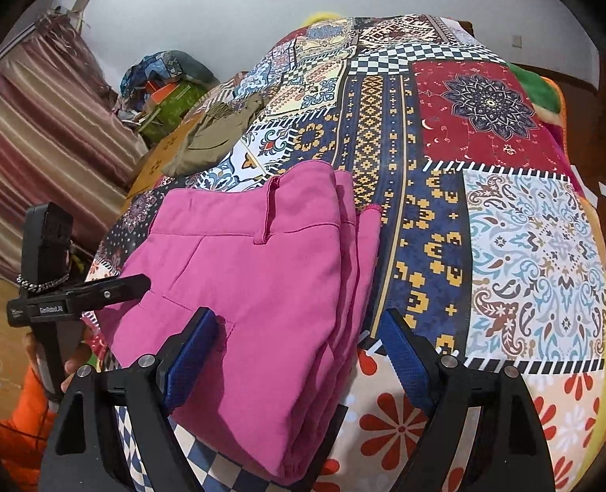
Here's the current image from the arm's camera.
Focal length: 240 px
1. Tell me how far into the scene the point at (x=128, y=166) sits, measured from the camera. [inches]
53.9
2. Is the point at (x=374, y=300) or the point at (x=442, y=87) the nearer one?
point at (x=374, y=300)
3. Range to the point at (x=326, y=286) in inches?
4.0
4. Is the gap between the camera and the point at (x=478, y=186) smaller than 3 in? Answer yes or no.
no
5. In the actual world, the point at (x=478, y=186) is how far from the point at (x=374, y=300) in inches?
5.0
6. Roughly how far is the point at (x=326, y=286) from the point at (x=442, y=87) in the actual scene in inches?
10.6
7. Let me know the depth of the point at (x=233, y=347). [inches]
3.9
